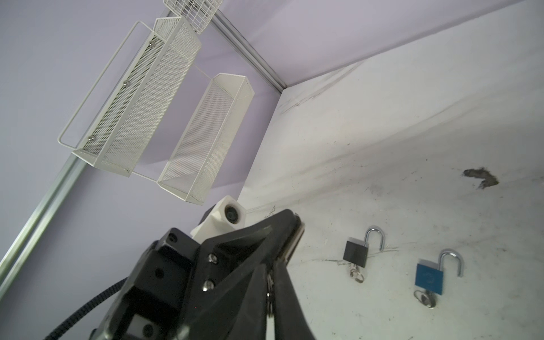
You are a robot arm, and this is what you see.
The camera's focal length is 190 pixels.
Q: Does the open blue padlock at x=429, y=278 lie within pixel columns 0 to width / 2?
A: no
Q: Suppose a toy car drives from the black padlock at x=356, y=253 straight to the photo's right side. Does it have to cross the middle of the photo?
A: no
